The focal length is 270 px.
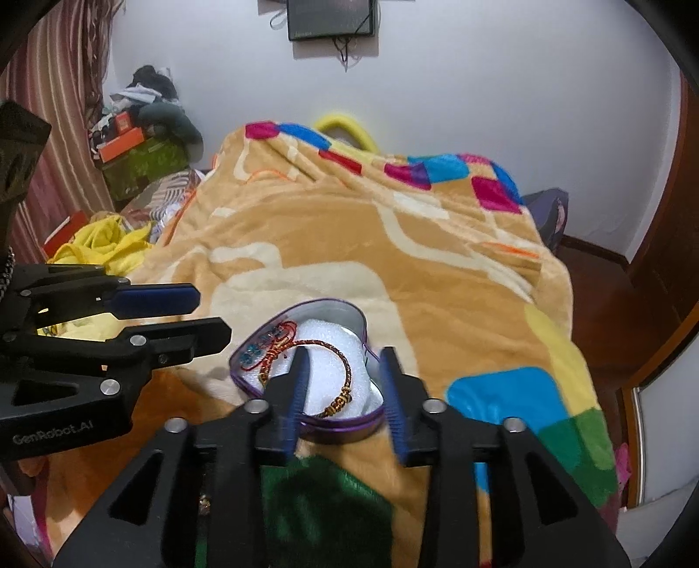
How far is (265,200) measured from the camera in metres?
0.324

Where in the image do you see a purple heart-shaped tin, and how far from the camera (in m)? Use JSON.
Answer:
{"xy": [345, 306], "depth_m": 0.201}

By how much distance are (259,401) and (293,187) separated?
16.55 inches

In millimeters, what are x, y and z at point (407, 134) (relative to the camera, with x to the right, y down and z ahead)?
(326, -743, 1122)

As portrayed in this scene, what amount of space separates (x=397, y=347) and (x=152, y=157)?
1.665 meters

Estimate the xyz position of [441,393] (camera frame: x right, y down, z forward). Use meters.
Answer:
(0.072, 0.074, 0.172)

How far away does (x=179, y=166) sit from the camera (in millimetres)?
1379

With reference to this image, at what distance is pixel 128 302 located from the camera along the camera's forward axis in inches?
4.34

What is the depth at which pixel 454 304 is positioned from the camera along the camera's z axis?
0.746ft

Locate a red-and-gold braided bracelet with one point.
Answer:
(348, 372)

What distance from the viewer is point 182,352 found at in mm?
96

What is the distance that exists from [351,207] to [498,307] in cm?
19.2

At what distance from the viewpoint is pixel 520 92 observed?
77.9 cm

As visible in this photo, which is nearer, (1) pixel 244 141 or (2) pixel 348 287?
(2) pixel 348 287

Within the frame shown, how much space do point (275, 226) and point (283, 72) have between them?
1251 millimetres

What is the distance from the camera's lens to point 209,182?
524 mm

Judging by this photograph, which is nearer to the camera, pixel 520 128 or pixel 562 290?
pixel 562 290

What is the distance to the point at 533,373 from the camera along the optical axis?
0.560 ft

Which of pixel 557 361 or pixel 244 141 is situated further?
pixel 244 141
